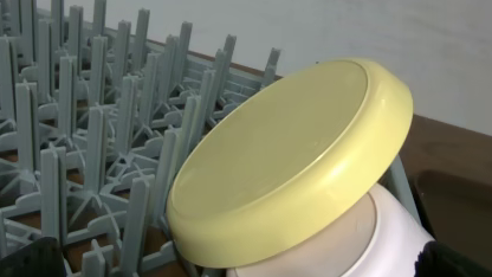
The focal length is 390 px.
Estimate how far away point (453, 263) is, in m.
0.081
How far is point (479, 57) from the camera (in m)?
0.572
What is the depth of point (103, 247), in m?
0.263
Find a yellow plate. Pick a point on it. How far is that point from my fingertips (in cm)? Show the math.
Where the fingertips would meet: at (237, 259), depth ≈ 9.5 cm
Yellow plate: at (292, 158), depth ≈ 20.3 cm
Forward = object depth - fingertip depth = 20.3 - 9.5 = 10.8 cm
Right of the fingertips ≈ 2.8 cm
Down from the fingertips ≈ -1.6 cm
Straight-line distance = sqrt(forward^2 + right^2 + down^2) = sqrt(10.8^2 + 2.8^2 + (-1.6)^2) = 11.3 cm
